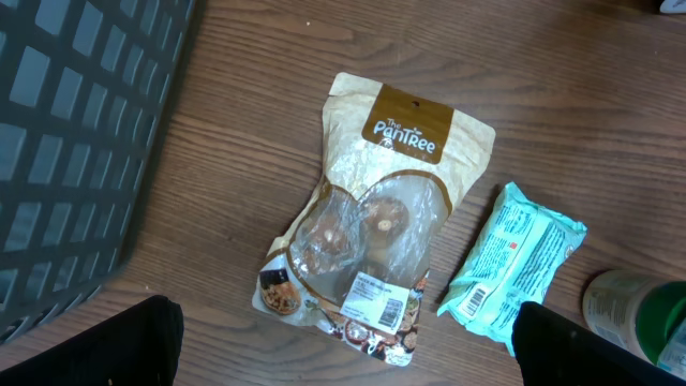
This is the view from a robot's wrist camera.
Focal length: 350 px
> If the gripper were to line up with the bottle @ (635, 301), would it shift left or right?
It's right for the bottle @ (635, 301).
> Q: how far are the fingertips from the tan snack pouch @ (341, 279)? I need it in mm. A rough figure will do.
About 192mm from the tan snack pouch @ (341, 279).
